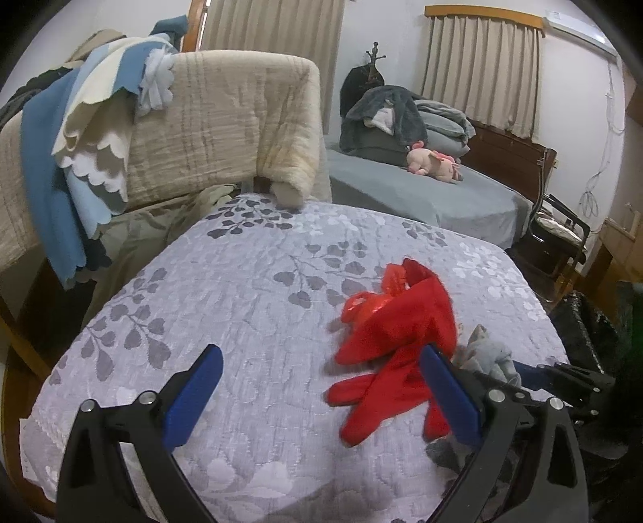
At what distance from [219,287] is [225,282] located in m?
0.011

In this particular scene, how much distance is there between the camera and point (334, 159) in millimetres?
1106

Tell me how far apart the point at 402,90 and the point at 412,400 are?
1671 mm

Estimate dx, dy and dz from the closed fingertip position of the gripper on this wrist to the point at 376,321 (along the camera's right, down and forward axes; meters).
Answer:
(0.040, -0.001, 0.043)

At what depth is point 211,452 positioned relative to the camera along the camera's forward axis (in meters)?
0.116

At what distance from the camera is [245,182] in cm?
46.4

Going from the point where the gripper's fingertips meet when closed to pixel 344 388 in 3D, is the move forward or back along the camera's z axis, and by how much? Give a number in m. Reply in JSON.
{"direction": "forward", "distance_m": 0.029}

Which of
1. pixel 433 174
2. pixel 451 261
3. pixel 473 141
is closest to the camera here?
pixel 451 261

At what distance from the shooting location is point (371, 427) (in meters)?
0.140

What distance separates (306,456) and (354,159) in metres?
1.253

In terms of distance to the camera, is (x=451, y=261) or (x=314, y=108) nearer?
(x=451, y=261)

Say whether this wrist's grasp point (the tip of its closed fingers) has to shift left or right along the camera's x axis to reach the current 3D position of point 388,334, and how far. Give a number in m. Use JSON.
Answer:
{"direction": "right", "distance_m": 0.049}

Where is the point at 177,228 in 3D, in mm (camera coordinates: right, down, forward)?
(-866, -274, 1277)

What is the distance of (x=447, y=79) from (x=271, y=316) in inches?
121.35

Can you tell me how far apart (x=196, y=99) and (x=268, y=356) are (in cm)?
40.3

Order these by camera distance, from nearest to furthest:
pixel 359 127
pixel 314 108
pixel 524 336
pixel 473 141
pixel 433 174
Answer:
1. pixel 524 336
2. pixel 314 108
3. pixel 433 174
4. pixel 359 127
5. pixel 473 141

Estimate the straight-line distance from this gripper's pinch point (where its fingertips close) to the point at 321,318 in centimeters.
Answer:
9.8

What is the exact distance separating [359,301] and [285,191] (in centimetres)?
27.7

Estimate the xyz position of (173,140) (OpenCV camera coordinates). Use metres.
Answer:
(-0.248, -0.225, 0.313)

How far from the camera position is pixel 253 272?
0.269 metres

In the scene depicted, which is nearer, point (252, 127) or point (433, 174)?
point (252, 127)

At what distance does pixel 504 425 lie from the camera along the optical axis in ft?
0.159

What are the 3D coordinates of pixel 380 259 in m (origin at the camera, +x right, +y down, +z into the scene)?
(0.080, -0.020, 0.325)

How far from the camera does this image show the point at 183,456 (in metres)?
0.107

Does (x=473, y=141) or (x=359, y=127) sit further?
(x=473, y=141)

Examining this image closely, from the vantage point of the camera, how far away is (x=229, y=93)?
31.6 centimetres

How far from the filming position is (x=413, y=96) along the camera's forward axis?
1.189m
